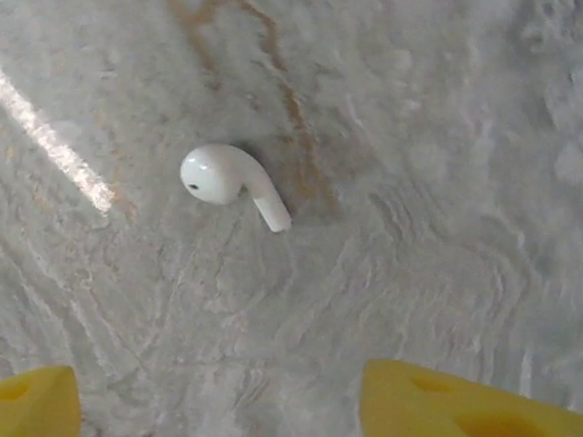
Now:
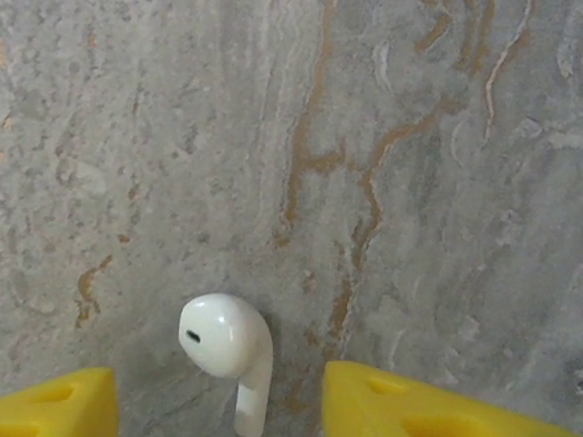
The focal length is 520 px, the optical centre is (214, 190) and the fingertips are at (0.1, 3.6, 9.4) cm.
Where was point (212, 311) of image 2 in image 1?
[194, 164]
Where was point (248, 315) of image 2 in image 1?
[219, 152]
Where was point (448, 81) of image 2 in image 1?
out of view
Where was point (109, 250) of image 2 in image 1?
[112, 165]
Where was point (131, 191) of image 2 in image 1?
[96, 120]
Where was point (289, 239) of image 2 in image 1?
[220, 81]
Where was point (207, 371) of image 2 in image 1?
[218, 204]
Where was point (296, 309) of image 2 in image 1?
[260, 126]
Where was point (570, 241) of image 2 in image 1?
out of view
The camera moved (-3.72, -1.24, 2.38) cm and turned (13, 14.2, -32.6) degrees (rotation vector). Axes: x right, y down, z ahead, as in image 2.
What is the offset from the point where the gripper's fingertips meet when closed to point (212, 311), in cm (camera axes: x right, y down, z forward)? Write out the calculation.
Match in image 1: (194, 164)
Lens distortion: small
With the camera's turn undone = (194, 164) rotated by (-13, -14.2, 32.6) degrees = (51, 234)
Shift in x = 51 − 212 = -161 px
Pixels from centre = 51 − 214 = -163 px
Depth = (focal length × move right − pixels from centre × move ahead) / shift = (520 × (-3.72) − (-163) × 2.38) / (-161) = (-1934.4 − (-387.94)) / (-161) = -1546.46 / (-161) = 9.6 cm
Right of the camera = (x − centre x) × depth / focal length = (212 − 214) × 9.6 / 520 = 0.0 cm
Down from the camera = (y − centre y) × depth / focal length = (311 − 190) × 9.6 / 520 = 2.2 cm
Offset = (right, down, depth) − fingertips = (0.0, 2.2, 9.6) − (0.1, 3.6, 9.4) = (-0.1, -1.4, 0.2) cm
Between the fingers? maybe
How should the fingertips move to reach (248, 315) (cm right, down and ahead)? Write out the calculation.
Match in image 1: (219, 152)
Lens distortion: small
With the camera's turn undone = (219, 152) rotated by (-13, -14.2, 32.6) degrees = (81, 237)
Shift in x = 81 − 248 = -167 px
Pixels from centre = 81 − 214 = -133 px
Depth = (focal length × move right − pixels from centre × move ahead) / shift = (520 × (-3.72) − (-133) × 2.38) / (-167) = (-1934.4 − (-316.54)) / (-167) = -1617.86 / (-167) = 9.7 cm
Right of the camera = (x − centre x) × depth / focal length = (248 − 214) × 9.7 / 520 = 0.6 cm
Down from the camera = (y − centre y) × depth / focal length = (315 − 190) × 9.7 / 520 = 2.3 cm
Offset = (right, down, depth) − fingertips = (0.6, 2.3, 9.7) − (0.1, 3.6, 9.4) = (0.5, -1.3, 0.3) cm
Between the fingers? maybe
